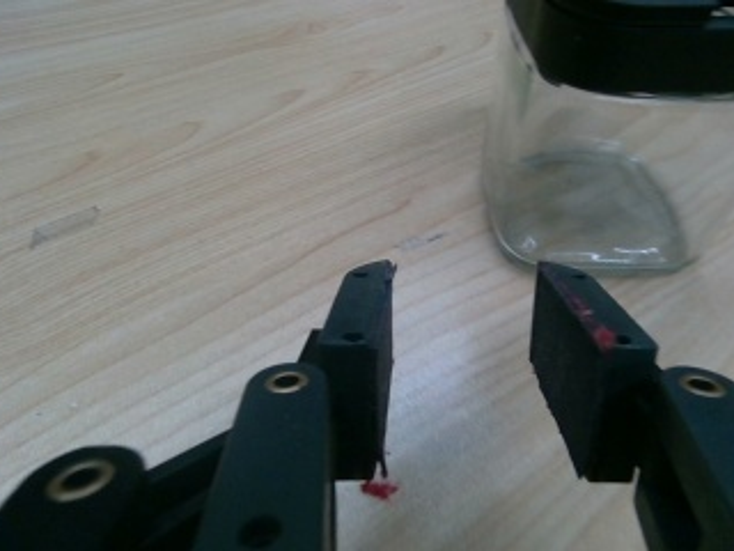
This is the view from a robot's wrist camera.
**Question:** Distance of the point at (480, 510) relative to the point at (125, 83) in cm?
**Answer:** 24.7 centimetres

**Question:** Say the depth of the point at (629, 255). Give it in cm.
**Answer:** 16.4 centimetres

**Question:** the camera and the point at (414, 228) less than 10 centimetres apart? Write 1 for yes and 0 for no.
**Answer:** 0

